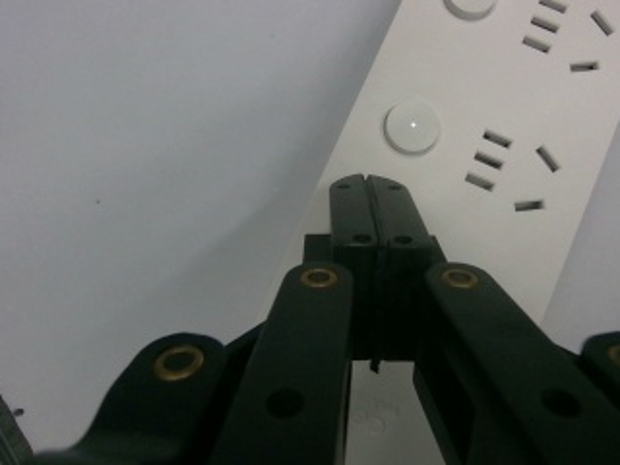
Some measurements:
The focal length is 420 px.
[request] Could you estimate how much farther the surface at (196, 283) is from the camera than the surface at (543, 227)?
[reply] roughly 1.4 in
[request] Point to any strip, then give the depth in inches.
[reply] (510, 126), 4.3 in
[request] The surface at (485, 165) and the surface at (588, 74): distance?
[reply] roughly 1.5 in
